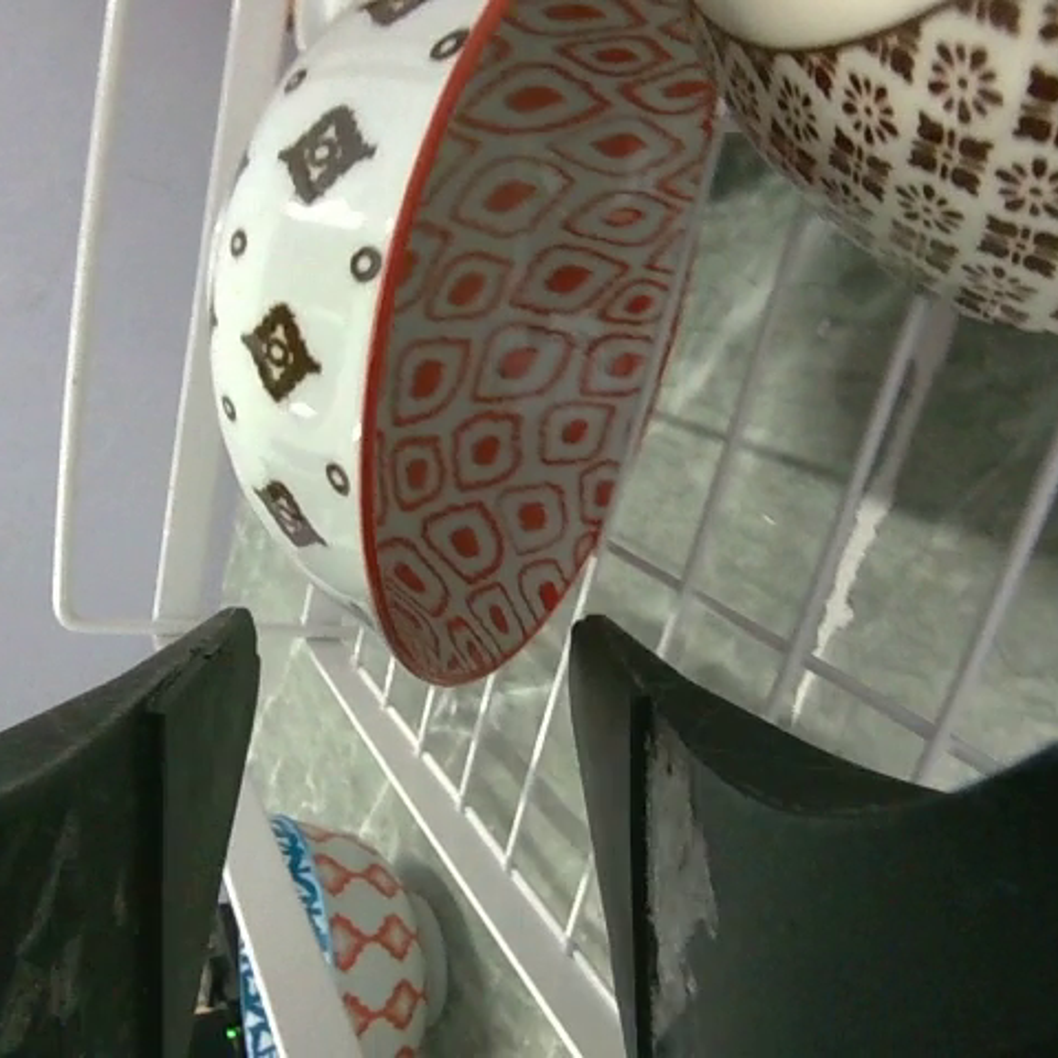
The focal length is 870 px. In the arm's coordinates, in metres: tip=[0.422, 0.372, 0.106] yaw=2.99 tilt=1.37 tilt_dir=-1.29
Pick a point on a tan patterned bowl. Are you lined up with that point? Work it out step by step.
Tan patterned bowl: at (946, 131)
Going straight down, the gripper lands at: (497, 624)
Gap right in the picture ≈ 0.090 m
Gap up in the picture ≈ 0.042 m
Picture right, in the arm's axes = (cos(yaw), sin(yaw)) = (cos(2.99), sin(2.99)) = (-0.989, 0.151)
Picture up, in the arm's axes = (-sin(yaw), cos(yaw)) = (-0.151, -0.989)
Move = gap right × picture right + gap up × picture up = 0.090 × (-0.989, 0.151) + 0.042 × (-0.151, -0.989) = (-0.095, -0.028) m
New position = tip + move = (0.422, 0.372) + (-0.095, -0.028) = (0.327, 0.344) m
Length of the move = √((-0.095)² + (-0.028)²) = 0.099 m
Lined up (within 0.02 m)? 0.099 ≥ 0.02, so no
